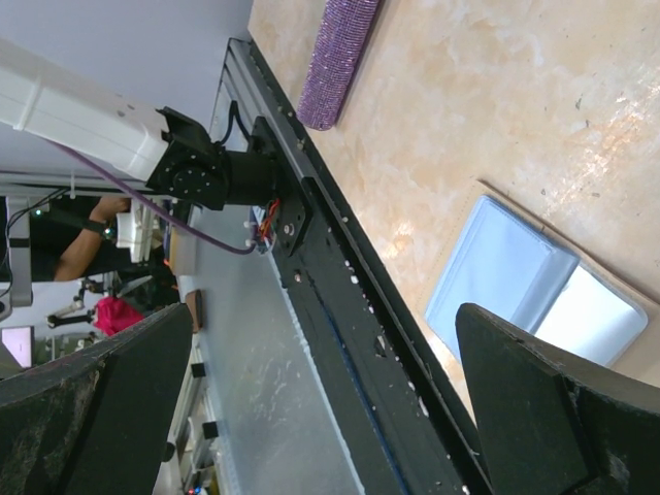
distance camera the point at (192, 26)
Around 672 millimeters.
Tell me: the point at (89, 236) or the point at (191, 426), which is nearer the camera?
The point at (191, 426).
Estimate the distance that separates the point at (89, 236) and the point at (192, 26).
Around 1005 millimeters.
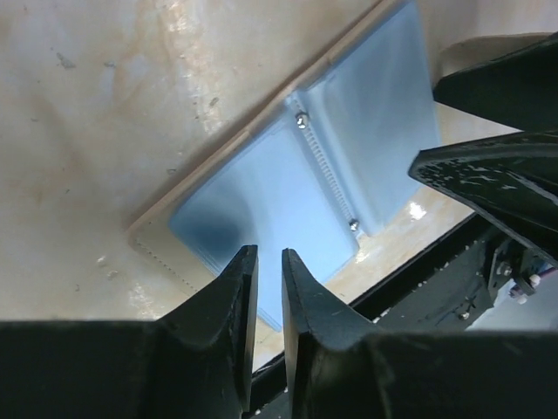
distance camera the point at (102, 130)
Around 113 millimeters.
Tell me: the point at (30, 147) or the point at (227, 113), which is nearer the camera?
The point at (30, 147).
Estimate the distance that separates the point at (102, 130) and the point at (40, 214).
Around 32 millimeters.
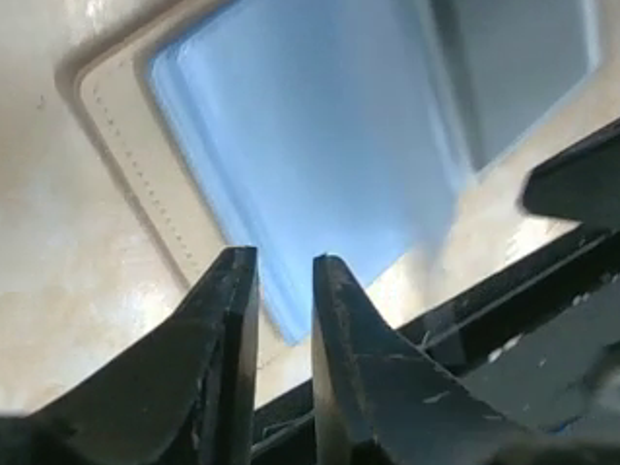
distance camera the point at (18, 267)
Around 177 millimeters.
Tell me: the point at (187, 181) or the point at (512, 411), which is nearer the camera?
The point at (187, 181).
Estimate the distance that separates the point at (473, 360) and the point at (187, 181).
Around 153 millimeters.
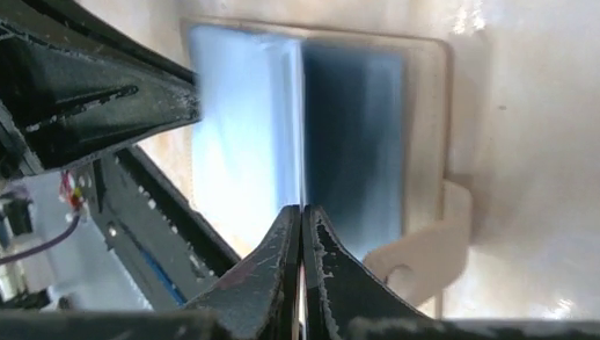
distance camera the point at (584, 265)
Around 124 millimeters.
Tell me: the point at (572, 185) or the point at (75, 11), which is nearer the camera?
The point at (572, 185).
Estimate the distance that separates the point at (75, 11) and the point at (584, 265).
Around 210 millimeters.
